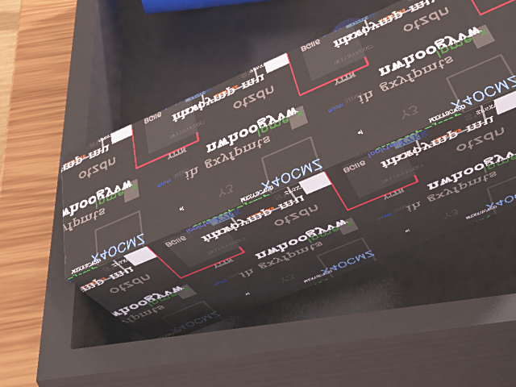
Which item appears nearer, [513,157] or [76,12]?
[513,157]

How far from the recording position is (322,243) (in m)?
0.307

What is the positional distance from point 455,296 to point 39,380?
198 mm

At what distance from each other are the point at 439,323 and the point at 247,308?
0.307ft

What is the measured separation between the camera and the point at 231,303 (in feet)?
1.085

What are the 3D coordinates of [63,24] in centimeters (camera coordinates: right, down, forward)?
(-14.2, -12.3, 55.9)

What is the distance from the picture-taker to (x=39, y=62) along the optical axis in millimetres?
528

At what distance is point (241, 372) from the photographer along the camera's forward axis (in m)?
0.278

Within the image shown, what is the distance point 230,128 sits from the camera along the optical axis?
30.1cm

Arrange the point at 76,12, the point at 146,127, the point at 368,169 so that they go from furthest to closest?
the point at 76,12
the point at 146,127
the point at 368,169

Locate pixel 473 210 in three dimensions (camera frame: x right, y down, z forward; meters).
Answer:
(0.087, 0.007, 0.310)

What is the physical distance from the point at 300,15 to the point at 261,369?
0.327 meters

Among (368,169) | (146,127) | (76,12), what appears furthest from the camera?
(76,12)

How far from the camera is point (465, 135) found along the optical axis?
0.892 ft

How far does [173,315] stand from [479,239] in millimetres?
164

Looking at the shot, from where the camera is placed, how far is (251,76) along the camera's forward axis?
31.2 cm

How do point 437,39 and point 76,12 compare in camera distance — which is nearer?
point 437,39

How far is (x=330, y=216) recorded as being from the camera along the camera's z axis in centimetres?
29.5

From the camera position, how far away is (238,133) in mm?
298

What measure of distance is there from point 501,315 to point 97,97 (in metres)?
0.234

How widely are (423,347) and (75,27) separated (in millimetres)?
259

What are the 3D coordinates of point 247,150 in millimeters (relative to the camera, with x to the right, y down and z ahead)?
(-4, -16, 291)
